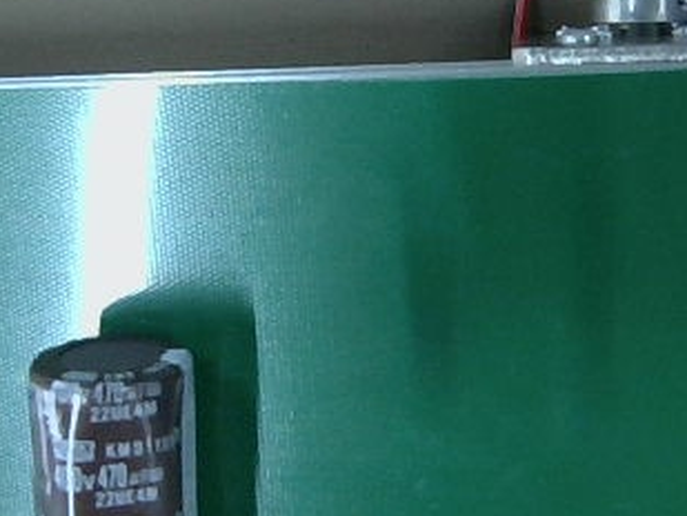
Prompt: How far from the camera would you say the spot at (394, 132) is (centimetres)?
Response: 19.2 centimetres

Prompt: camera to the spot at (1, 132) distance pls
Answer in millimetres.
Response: 208 millimetres

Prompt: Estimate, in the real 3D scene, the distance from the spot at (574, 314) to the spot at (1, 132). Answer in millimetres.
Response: 119 millimetres

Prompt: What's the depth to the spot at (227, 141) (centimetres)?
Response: 19.9 centimetres

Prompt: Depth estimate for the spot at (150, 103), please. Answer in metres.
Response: 0.200 metres

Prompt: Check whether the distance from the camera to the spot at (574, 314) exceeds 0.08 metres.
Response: yes

